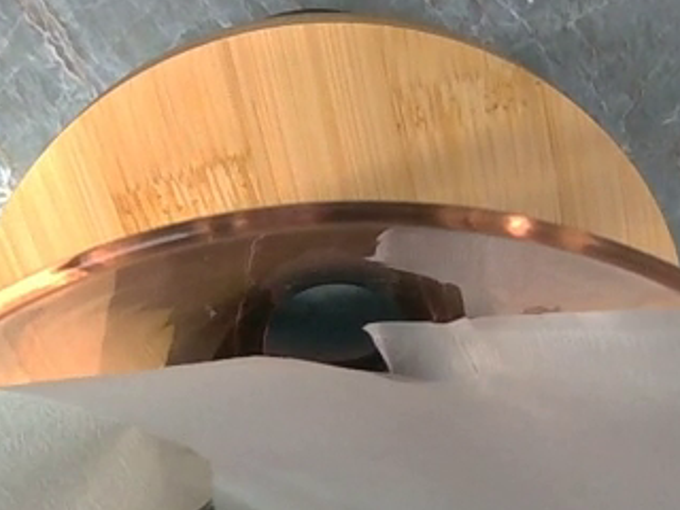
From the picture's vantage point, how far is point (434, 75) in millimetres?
134

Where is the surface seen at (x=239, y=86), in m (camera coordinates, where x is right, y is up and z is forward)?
(-0.014, 0.024, 0.133)

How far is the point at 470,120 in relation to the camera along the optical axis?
0.449ft

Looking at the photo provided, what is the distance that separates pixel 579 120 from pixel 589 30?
0.151 meters

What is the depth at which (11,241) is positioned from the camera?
0.138 metres

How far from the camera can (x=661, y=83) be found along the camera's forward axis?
0.927 feet

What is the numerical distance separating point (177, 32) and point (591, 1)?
12.2 cm

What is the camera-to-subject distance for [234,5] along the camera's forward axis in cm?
26.9

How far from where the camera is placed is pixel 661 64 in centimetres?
28.0

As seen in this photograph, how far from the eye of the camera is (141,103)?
13.4 centimetres

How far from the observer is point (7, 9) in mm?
267

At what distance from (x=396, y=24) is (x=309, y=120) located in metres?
0.018

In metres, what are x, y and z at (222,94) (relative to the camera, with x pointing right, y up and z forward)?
(-0.017, 0.023, 0.134)

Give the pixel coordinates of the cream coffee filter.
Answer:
[530,451]

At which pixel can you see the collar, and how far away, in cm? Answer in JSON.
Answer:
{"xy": [317, 132], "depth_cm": 13.7}
